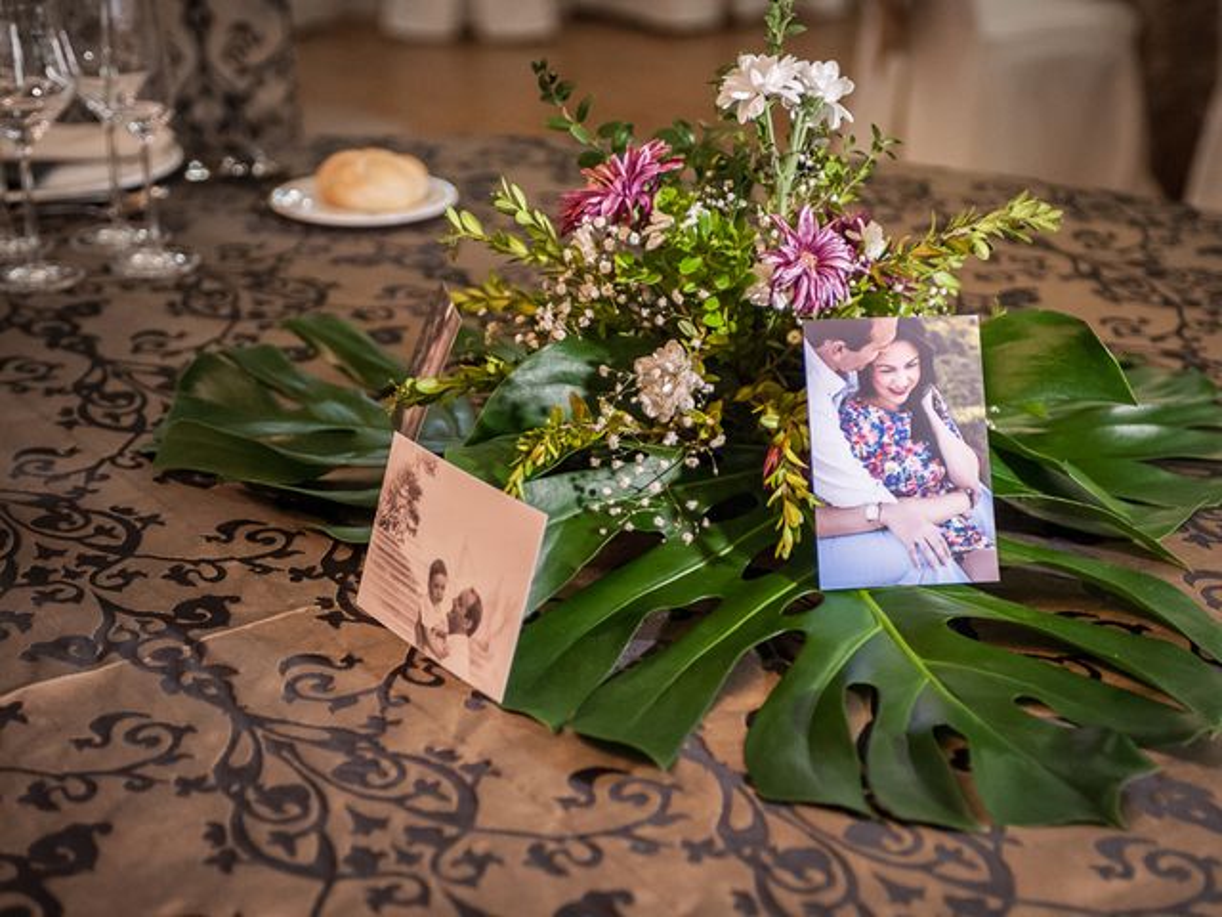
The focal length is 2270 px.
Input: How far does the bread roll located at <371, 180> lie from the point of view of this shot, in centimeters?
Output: Roughly 191.9 centimeters from the viewpoint.
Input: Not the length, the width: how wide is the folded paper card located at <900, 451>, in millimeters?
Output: Around 97 millimeters across.
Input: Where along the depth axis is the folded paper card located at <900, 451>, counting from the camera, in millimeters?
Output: That's 1270 millimeters.
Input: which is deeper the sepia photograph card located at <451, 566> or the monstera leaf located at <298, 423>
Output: The monstera leaf is deeper.
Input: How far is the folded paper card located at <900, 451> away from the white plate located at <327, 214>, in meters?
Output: approx 0.786 meters
